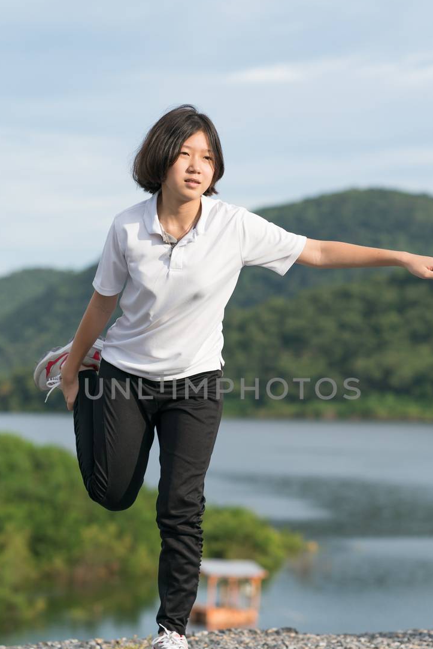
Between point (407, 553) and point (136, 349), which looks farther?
point (407, 553)

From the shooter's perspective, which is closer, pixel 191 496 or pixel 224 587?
pixel 191 496

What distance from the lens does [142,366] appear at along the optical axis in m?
4.20

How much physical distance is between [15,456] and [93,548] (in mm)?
5820

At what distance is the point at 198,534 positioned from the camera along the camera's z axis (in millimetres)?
4305

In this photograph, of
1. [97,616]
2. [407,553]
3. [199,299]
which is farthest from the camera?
[407,553]

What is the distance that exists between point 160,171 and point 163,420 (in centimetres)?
96

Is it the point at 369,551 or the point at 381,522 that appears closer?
the point at 369,551

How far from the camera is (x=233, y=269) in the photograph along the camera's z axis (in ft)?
13.9

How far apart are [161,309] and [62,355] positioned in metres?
0.78

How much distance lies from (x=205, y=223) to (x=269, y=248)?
0.90 feet

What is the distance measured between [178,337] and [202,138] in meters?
0.77

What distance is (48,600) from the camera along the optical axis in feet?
154

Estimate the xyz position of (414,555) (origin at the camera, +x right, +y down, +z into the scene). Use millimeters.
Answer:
(11369, 13266, 62984)

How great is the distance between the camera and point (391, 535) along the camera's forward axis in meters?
72.4

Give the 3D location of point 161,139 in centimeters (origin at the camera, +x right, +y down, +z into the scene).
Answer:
(-21, -70, 425)

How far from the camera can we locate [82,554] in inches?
2042

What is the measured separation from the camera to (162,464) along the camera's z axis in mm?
4216

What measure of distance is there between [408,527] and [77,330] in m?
73.3

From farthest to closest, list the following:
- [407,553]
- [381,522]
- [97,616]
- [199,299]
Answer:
[381,522], [407,553], [97,616], [199,299]

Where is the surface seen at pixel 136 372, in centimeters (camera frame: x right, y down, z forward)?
(-31, 18, 424)

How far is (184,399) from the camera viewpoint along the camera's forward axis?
4.27 meters

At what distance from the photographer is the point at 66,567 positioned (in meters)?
51.0
